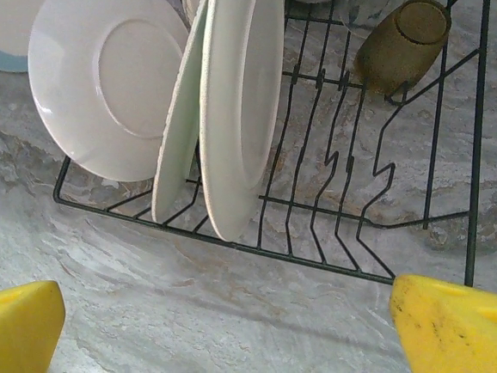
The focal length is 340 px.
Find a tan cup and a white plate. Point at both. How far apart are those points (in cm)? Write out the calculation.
Tan cup: at (402, 48), depth ≈ 30.7 cm
White plate: at (107, 42), depth ≈ 28.4 cm
Offset across the image ≈ 26.4 cm
Depth offset = 30.7 − 28.4 = 2.3 cm
Total distance = √(offset across the image² + depth offset²) = √(26.4² + 2.3²) = 26.5 cm
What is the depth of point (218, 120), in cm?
17.6
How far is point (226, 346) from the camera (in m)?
0.344
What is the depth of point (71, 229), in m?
0.392
